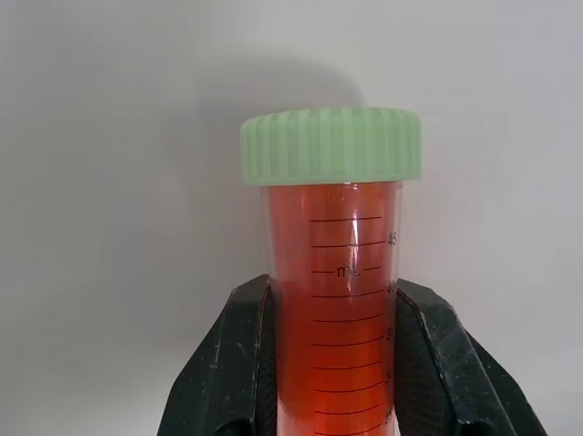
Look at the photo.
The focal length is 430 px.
Taking its longest dimension, the ribbed cap at (332, 145) measures about 0.03 m.
